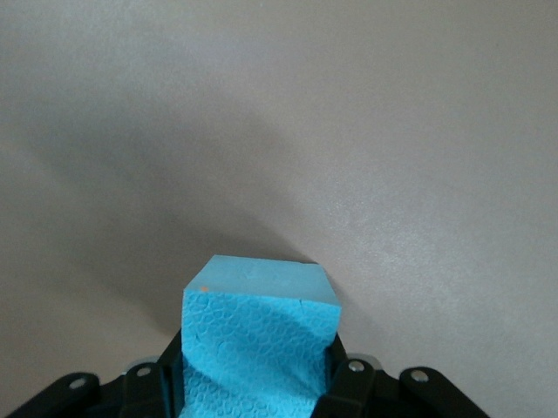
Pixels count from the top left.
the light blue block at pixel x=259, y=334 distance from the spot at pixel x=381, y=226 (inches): 3.7
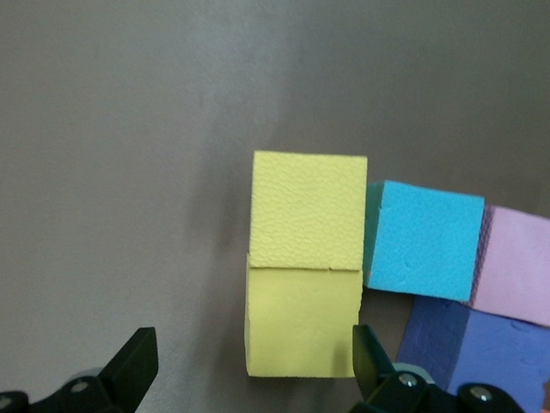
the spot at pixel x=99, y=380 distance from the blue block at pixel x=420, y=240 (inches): 6.1
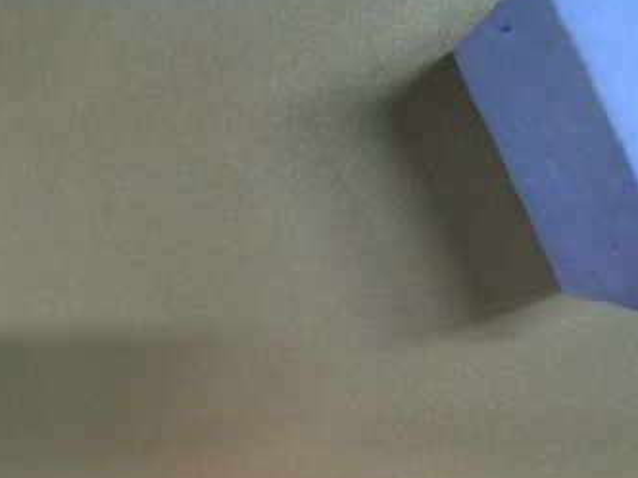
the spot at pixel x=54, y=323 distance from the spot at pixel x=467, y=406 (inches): 3.8
